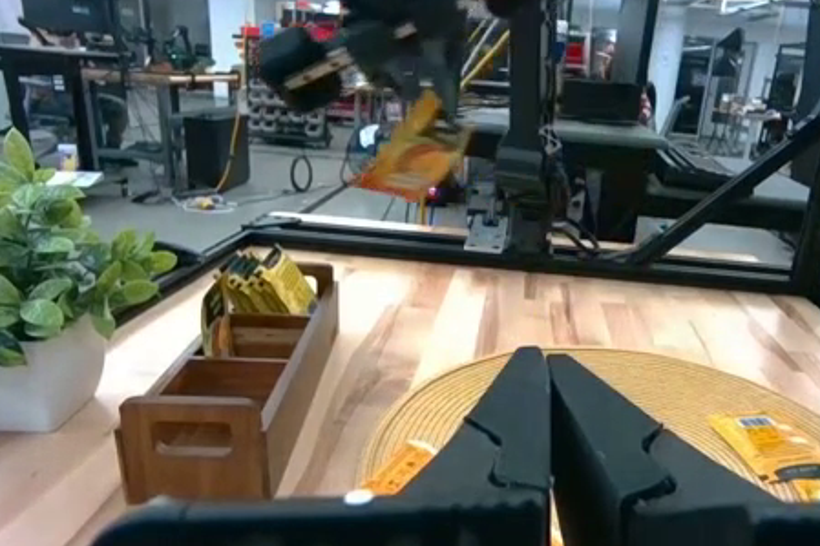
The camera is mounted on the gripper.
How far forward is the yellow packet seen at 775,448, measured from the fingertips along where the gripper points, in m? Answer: 0.176
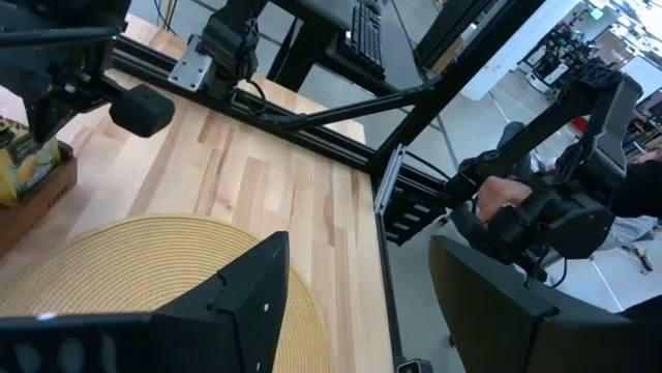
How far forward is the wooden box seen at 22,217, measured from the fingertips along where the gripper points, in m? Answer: 0.213
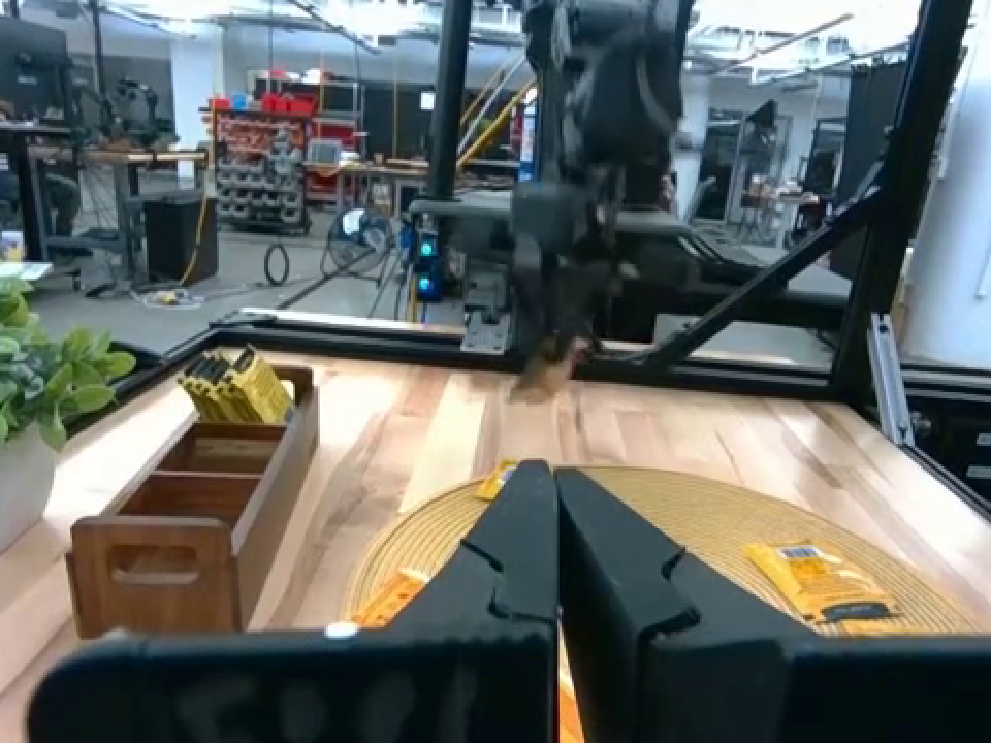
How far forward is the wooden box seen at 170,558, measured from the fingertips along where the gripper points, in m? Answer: 0.173
